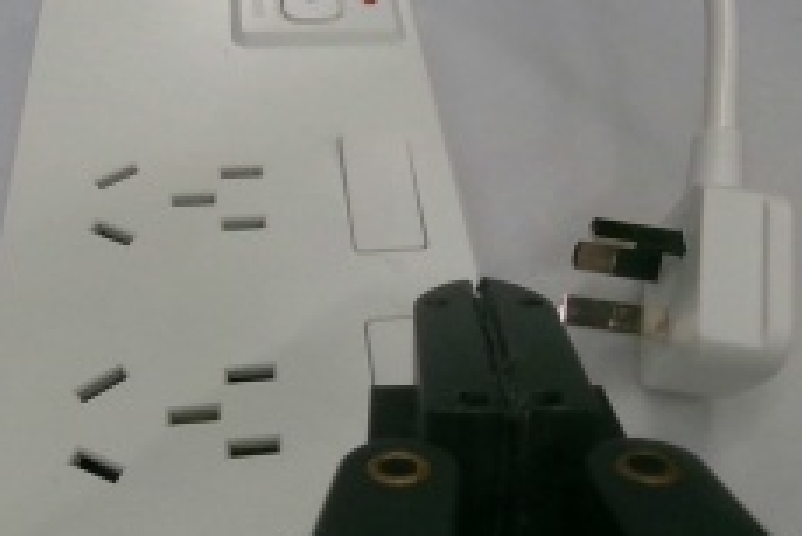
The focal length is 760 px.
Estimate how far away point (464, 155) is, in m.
0.19
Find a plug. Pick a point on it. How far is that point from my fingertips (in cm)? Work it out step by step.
Where the fingertips would meet: pixel (464, 352), depth: about 11.4 cm
Plug: pixel (712, 317), depth: about 12.9 cm
Forward = object depth - fingertip depth = 12.9 - 11.4 = 1.5 cm
Right of the fingertips: about 4.4 cm
Down from the fingertips: about -0.5 cm
Distance = sqrt(forward^2 + right^2 + down^2) = sqrt(1.5^2 + 4.4^2 + (-0.5)^2) = 4.7 cm
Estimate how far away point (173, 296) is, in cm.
13.0
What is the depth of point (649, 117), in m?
0.20
